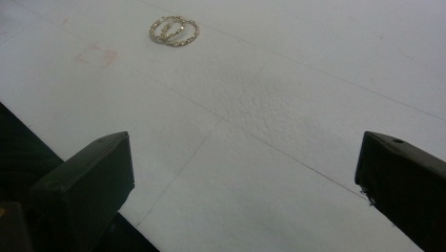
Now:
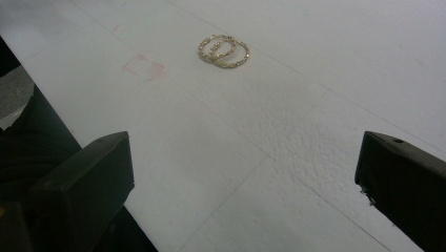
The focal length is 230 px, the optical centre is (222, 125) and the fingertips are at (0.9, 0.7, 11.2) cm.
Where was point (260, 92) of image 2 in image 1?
[211, 64]
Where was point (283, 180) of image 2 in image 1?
[238, 137]
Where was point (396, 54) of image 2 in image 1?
[331, 14]
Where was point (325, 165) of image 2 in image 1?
[275, 119]
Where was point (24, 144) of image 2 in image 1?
out of view
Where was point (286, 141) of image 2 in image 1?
[238, 103]
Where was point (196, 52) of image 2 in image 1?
[147, 35]
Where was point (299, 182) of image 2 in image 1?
[252, 137]
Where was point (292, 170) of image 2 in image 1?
[246, 128]
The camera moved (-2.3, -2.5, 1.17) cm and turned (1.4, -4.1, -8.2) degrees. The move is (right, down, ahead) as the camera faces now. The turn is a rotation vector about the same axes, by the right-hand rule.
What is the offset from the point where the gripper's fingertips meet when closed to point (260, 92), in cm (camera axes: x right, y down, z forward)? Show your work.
Same point in image 1: (211, 64)
Lens distortion: small
With the camera's turn undone = (211, 64) rotated by (-1.4, 4.1, 8.2) degrees = (236, 70)
Parallax in x = 236 - 260 = -24 px
Pixels from centre = 236 - 222 = 14 px
Depth = (focal length * move right - pixels from centre * move ahead) / parallax = (230 * (-2.3) - 14 * 1.17) / (-24) = (-529 - 16.38) / (-24) = -545.38 / (-24) = 22.7 cm
Right of the camera = (x - centre x) * depth / focal length = (260 - 222) * 22.7 / 230 = 3.8 cm
Down from the camera = (y - centre y) * depth / focal length = (92 - 125) * 22.7 / 230 = -3.3 cm
Offset = (right, down, depth) - fingertips = (3.8, -3.3, 22.7) - (0.9, 0.7, 11.2) = (2.9, -4.0, 11.5) cm
Between the fingers? no
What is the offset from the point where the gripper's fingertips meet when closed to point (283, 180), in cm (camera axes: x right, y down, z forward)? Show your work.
Same point in image 1: (238, 137)
Lens distortion: small
With the camera's turn undone = (238, 137) rotated by (-1.4, 4.1, 8.2) degrees = (252, 146)
Parallax in y = 146 - 180 = -34 px
Pixels from centre = 146 - 125 = 21 px
Depth = (focal length * move down - pixels from centre * move ahead) / parallax = (230 * (-2.5) - 21 * 1.17) / (-34) = (-575 - 24.57) / (-34) = -599.57 / (-34) = 17.6 cm
Right of the camera = (x - centre x) * depth / focal length = (283 - 222) * 17.6 / 230 = 4.7 cm
Down from the camera = (y - centre y) * depth / focal length = (180 - 125) * 17.6 / 230 = 4.2 cm
Offset = (right, down, depth) - fingertips = (4.7, 4.2, 17.6) - (0.9, 0.7, 11.2) = (3.8, 3.5, 6.4) cm
Between the fingers? no
